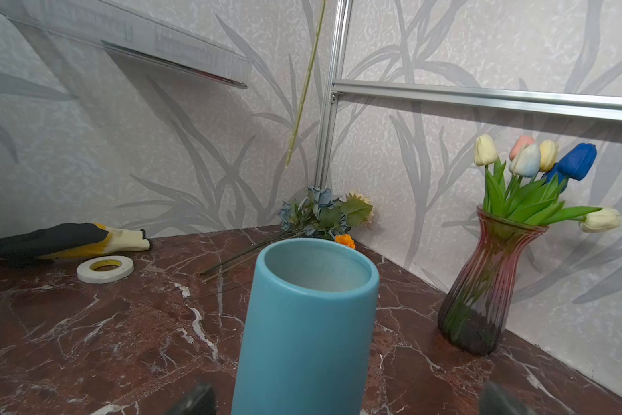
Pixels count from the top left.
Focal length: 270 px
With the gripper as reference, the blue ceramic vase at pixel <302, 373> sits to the left.
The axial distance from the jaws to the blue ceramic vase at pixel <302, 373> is 0.031 m.
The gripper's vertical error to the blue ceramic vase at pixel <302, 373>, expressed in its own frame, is 0.028 m down.
